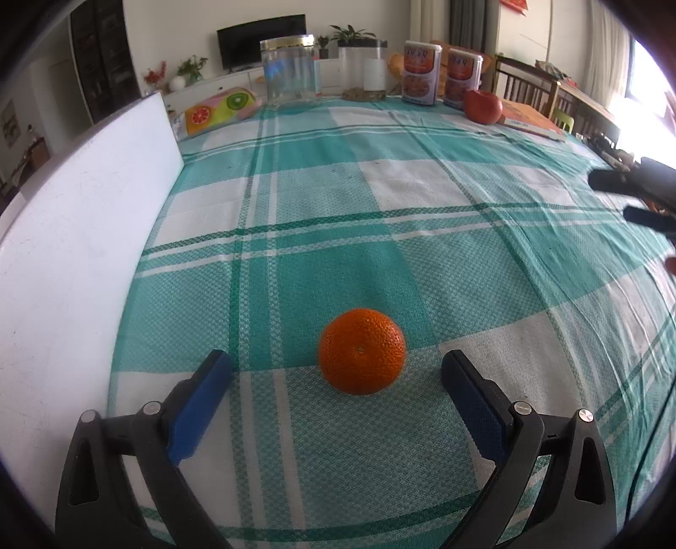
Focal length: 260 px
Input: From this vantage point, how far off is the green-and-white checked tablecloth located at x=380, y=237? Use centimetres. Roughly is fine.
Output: 16 cm
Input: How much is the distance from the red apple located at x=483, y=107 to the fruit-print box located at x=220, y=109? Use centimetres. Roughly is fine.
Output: 40 cm
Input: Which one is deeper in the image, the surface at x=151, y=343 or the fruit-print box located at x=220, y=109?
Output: The fruit-print box located at x=220, y=109
